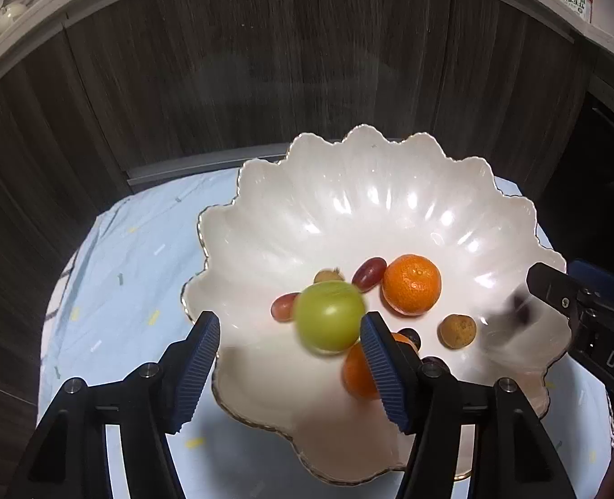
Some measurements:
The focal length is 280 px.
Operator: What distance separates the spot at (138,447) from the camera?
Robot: 41mm.
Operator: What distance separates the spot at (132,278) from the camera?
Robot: 229mm.
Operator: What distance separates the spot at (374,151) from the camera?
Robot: 258mm.
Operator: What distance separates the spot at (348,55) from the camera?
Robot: 335mm.
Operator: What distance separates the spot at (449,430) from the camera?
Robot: 51mm.
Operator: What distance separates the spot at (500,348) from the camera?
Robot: 170mm.
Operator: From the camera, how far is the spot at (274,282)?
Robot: 217mm.
